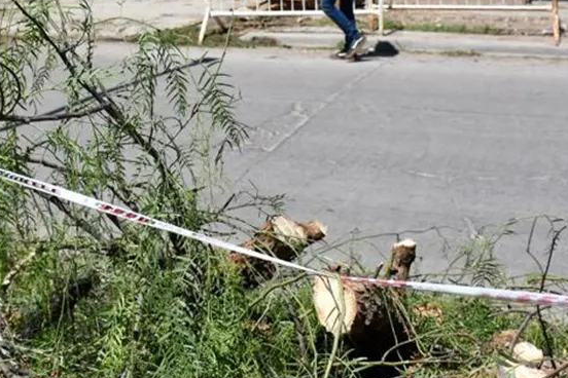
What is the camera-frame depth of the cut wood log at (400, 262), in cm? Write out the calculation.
Edges: (407, 238), (397, 280)
Actual size across the line of sight ≈ 14.1 cm
Size in pixels = sqrt((407 - 397)^2 + (280 - 238)^2) = 43 px
Focal length ≈ 1040 px
Distance from the camera = focal length * actual size / size in pixels = 1040 * 14.1 / 43 = 341.0 cm
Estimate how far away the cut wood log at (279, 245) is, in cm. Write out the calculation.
Edges: (242, 281), (321, 223)
Actual size across the line of sight ≈ 31.4 cm
Size in pixels = sqrt((321 - 242)^2 + (281 - 223)^2) = 98 px
Distance from the camera = focal length * actual size / size in pixels = 1040 * 31.4 / 98 = 333.2 cm
